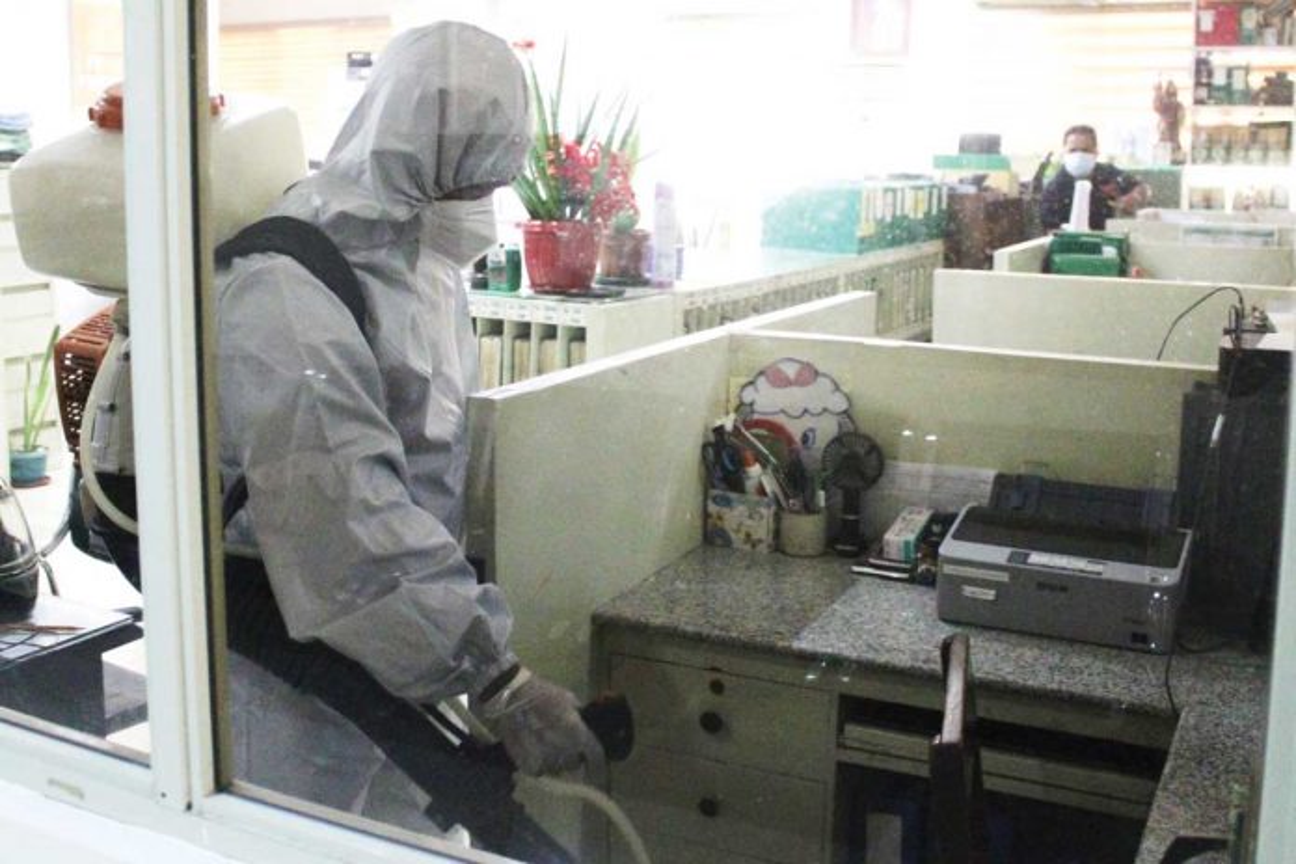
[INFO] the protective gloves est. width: 0.4 feet
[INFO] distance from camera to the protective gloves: 8.8 feet
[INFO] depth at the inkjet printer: 9.6 feet
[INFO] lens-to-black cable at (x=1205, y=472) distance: 9.4 feet
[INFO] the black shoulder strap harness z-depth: 8.2 feet
